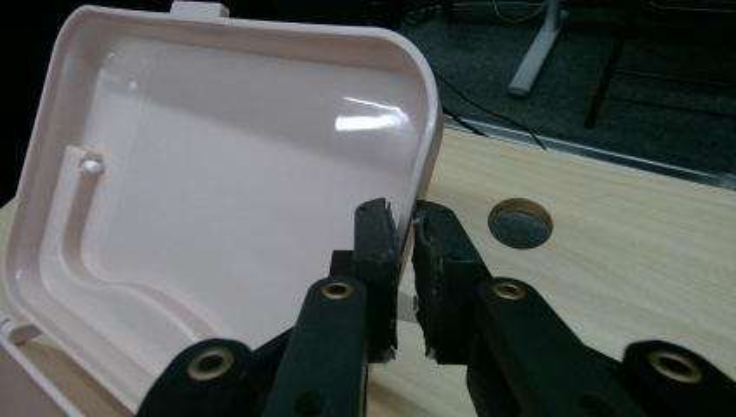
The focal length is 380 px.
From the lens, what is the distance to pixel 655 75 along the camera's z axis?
3.959ft

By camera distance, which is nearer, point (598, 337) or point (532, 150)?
point (598, 337)

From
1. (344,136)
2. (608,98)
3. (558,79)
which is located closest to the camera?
(344,136)

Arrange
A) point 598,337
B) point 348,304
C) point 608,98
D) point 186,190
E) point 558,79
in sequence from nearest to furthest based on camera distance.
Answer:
point 348,304
point 186,190
point 598,337
point 608,98
point 558,79

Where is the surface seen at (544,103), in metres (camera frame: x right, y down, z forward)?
(0.583, -0.345, 1.240)

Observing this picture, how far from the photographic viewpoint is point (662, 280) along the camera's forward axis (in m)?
0.258

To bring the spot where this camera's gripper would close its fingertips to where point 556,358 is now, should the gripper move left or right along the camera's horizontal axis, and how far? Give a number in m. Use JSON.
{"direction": "right", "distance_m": 0.018}

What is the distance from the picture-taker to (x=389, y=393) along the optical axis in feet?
0.820

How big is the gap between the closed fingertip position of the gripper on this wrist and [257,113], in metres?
0.112

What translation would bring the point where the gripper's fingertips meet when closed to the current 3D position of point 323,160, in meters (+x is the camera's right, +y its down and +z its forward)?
(-0.028, -0.028, 0.057)

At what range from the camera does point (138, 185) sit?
0.217 metres

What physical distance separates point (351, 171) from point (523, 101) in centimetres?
126.8

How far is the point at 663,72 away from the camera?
3.963 feet

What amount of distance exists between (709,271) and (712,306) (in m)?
0.026

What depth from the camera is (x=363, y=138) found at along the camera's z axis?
6.32 inches

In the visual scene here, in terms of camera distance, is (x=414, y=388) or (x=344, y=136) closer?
(x=344, y=136)

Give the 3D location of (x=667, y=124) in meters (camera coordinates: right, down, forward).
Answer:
(0.876, -0.244, 1.093)

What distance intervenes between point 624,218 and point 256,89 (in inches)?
11.08

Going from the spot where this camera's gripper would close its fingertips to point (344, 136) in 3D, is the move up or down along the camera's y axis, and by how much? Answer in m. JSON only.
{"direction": "up", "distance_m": 0.038}

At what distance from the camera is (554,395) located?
0.156 feet

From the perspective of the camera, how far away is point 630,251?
0.274 m

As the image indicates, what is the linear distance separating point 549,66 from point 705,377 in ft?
4.956

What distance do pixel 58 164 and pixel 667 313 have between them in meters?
0.398

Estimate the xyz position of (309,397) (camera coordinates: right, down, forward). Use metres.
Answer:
(-0.007, 0.025, 0.049)

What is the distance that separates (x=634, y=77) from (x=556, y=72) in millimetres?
235

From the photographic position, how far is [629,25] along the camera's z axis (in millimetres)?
903

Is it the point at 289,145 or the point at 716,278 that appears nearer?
the point at 289,145
